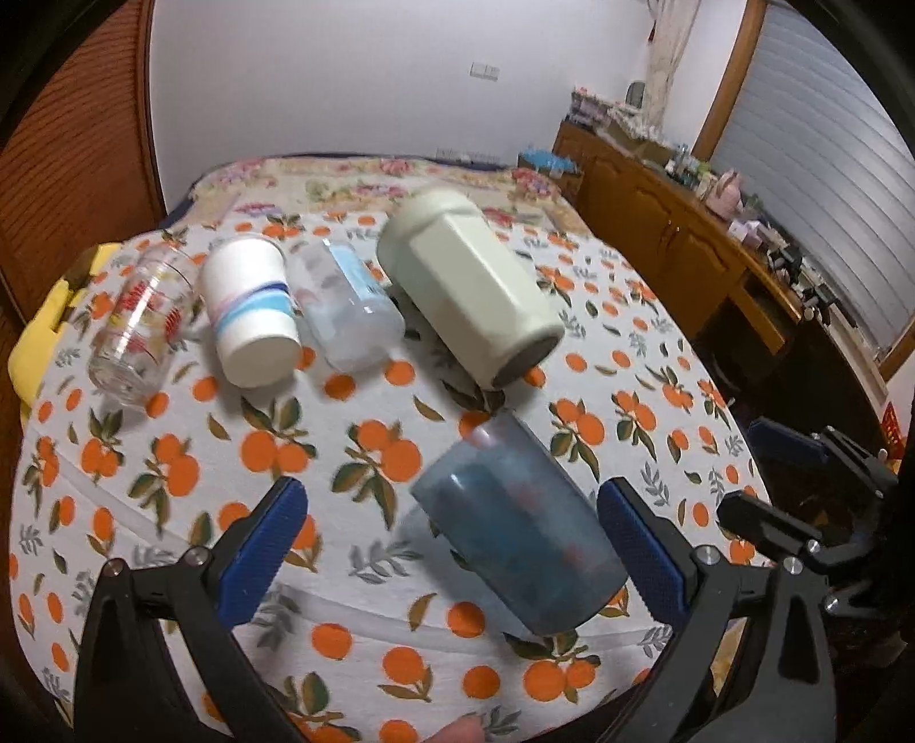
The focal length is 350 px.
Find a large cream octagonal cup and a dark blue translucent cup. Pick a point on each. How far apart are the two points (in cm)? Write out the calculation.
Large cream octagonal cup: at (474, 291), depth ≈ 20.7 cm
Dark blue translucent cup: at (517, 528), depth ≈ 13.1 cm
Gap across the image ≈ 11.4 cm
Depth gap = 20.7 - 13.1 = 7.6 cm
Distance = √(gap across the image² + depth gap²) = √(11.4² + 7.6²) = 13.7 cm
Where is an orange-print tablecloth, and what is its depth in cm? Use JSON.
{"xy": [354, 451], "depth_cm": 19.8}
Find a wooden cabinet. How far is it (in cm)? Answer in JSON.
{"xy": [685, 240], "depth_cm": 118.0}
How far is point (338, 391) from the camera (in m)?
0.219
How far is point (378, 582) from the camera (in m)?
0.156
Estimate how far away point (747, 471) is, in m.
0.259
